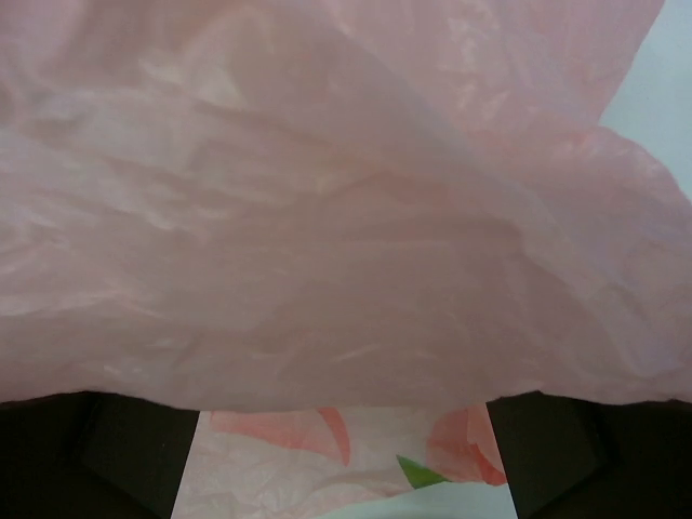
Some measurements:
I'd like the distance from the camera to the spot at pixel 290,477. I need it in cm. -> Approx. 21 centimetres
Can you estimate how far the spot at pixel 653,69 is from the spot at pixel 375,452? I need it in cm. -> Approx. 23 centimetres
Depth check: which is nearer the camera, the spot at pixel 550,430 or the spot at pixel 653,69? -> The spot at pixel 550,430
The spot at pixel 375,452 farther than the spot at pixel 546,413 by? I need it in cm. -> Approx. 12 centimetres
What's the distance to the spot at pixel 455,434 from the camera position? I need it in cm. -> Approx. 21 centimetres
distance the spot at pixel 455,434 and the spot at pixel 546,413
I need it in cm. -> Approx. 13 centimetres
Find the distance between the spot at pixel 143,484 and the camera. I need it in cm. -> Approx. 10 centimetres
